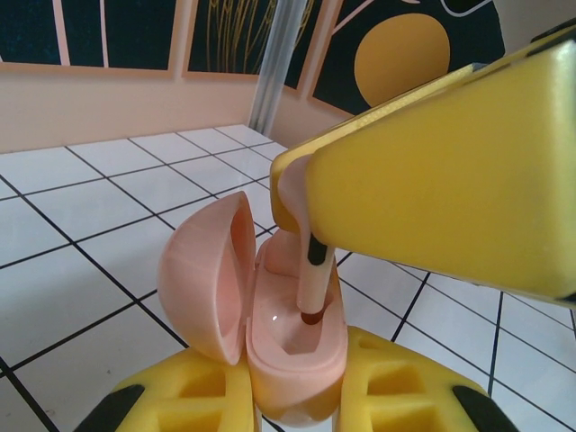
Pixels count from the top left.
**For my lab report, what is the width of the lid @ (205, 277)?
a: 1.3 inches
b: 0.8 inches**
b

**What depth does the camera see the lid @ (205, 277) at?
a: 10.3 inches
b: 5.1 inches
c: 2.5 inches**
c

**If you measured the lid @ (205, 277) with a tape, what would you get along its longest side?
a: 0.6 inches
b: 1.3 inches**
b

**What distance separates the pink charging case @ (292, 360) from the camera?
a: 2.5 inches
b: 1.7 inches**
a

